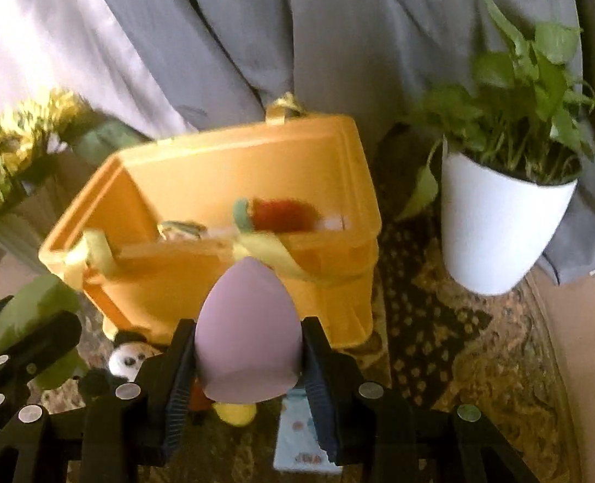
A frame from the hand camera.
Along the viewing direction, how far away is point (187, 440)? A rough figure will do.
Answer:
Roughly 25 centimeters from the viewpoint.
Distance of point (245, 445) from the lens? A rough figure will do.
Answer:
Around 25 centimeters.
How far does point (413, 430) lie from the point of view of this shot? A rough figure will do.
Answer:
Around 6 centimeters.
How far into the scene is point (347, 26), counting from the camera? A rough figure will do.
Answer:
I'd estimate 27 centimeters.
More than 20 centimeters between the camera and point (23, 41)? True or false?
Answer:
True.
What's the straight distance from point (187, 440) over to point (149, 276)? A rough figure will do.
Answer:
Somewhere around 15 centimeters.
